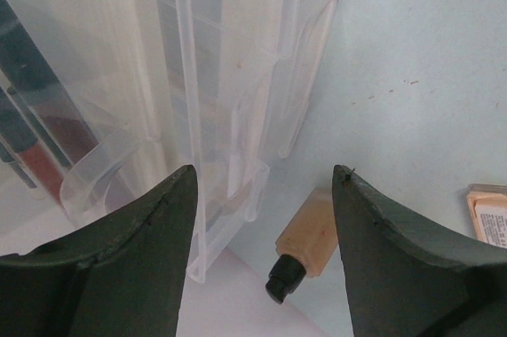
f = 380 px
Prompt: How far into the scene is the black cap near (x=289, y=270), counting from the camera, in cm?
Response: Depth: 28.5 centimeters.

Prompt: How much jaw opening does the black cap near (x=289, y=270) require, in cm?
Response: Best guess: 2.3 centimeters.

